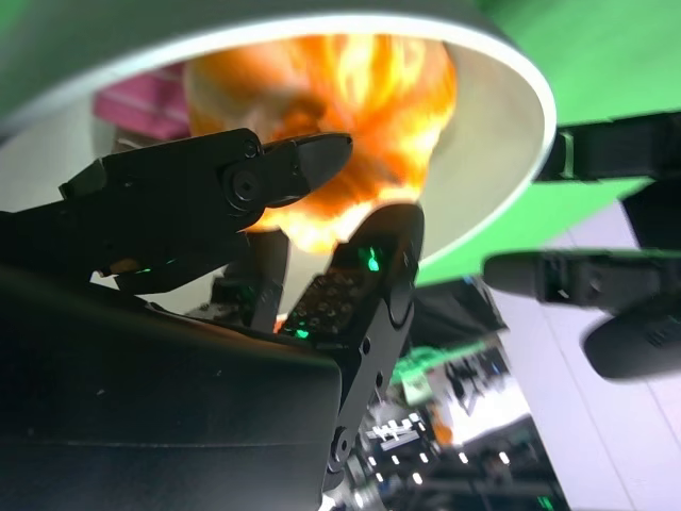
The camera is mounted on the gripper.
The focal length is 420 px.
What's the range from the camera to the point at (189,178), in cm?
~9.9 cm.

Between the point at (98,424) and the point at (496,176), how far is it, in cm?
~18.8 cm.

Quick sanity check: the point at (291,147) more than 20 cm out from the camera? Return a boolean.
False

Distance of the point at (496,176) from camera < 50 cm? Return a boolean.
True

